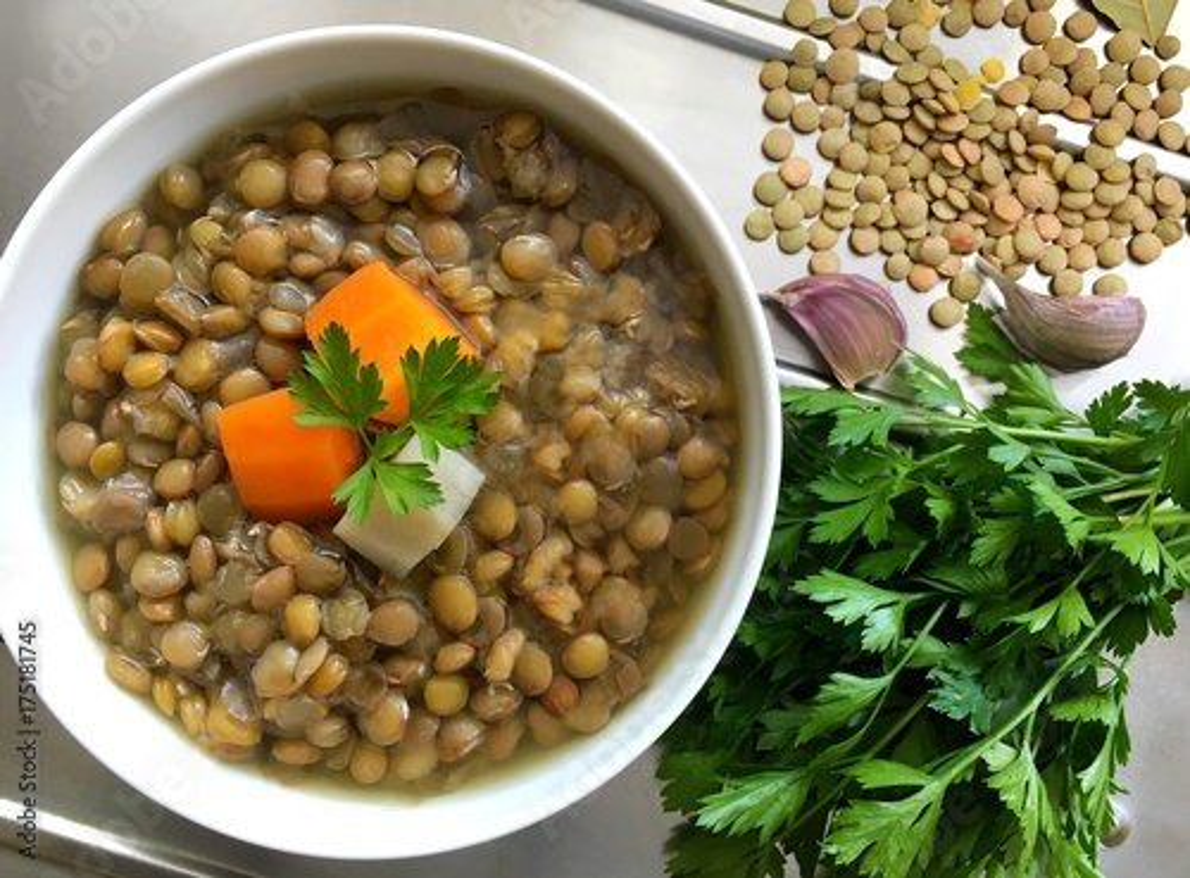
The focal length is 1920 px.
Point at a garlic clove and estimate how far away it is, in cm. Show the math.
Position in the image: (1067, 324)
Opposite edges: (979, 267), (1136, 341)
Apparent size = sqrt((1136 - 979)^2 + (341 - 267)^2) = 174 px
True size: about 3.3 cm
Depth = focal length * true size / apparent size = 1920 * 3.3 / 174 = 36.4 cm
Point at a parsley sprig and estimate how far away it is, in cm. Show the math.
Position in the image: (365, 400)
Opposite edges: (291, 391), (472, 431)
Apparent size = sqrt((472 - 291)^2 + (431 - 391)^2) = 185 px
True size: about 2.9 cm
Depth = focal length * true size / apparent size = 1920 * 2.9 / 185 = 30.1 cm
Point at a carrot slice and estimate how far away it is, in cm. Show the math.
Position in the image: (384, 327)
Opposite edges: (336, 284), (477, 355)
Apparent size = sqrt((477 - 336)^2 + (355 - 284)^2) = 158 px
True size: about 2.5 cm
Depth = focal length * true size / apparent size = 1920 * 2.5 / 158 = 30.4 cm
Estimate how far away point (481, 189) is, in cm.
32.1
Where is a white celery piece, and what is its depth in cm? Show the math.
Position in the image: (417, 524)
Opposite edges: (362, 555), (474, 465)
Apparent size = sqrt((474 - 362)^2 + (555 - 465)^2) = 144 px
True size: about 2.3 cm
Depth = focal length * true size / apparent size = 1920 * 2.3 / 144 = 30.7 cm
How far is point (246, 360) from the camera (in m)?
0.314
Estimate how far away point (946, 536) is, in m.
0.336
